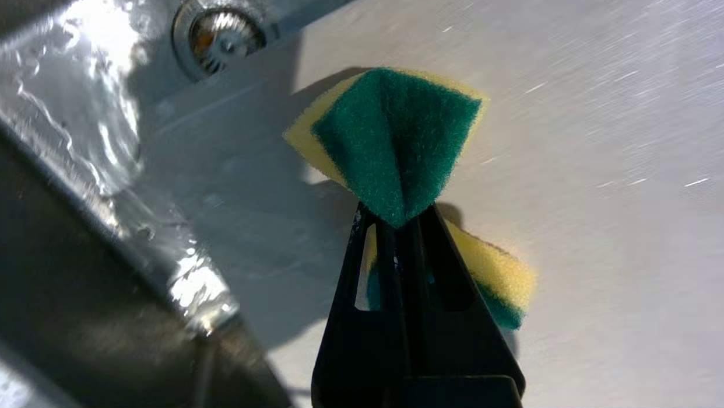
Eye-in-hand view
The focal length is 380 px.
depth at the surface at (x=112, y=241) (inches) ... 16.3
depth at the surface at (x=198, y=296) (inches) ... 17.4
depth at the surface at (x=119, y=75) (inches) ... 16.5
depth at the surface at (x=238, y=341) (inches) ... 17.8
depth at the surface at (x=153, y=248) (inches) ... 16.9
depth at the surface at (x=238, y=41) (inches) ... 18.0
